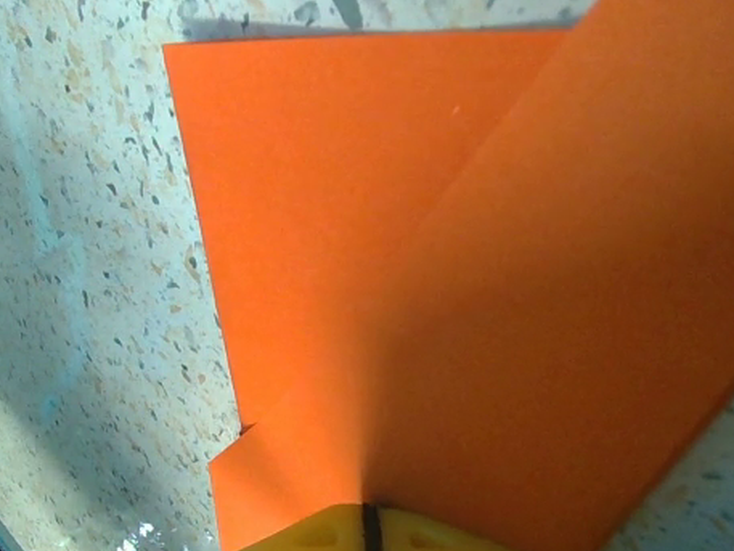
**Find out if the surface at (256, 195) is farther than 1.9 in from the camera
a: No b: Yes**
b

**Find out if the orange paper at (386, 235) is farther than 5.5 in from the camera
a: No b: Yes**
a

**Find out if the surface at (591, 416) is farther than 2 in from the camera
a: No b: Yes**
b

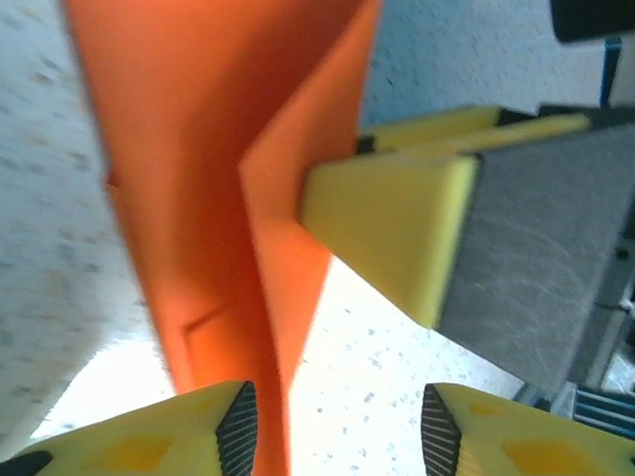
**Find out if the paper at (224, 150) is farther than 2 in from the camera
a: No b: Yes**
b

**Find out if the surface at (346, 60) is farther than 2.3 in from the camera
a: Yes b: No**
a

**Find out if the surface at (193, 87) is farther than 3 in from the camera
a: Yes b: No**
a

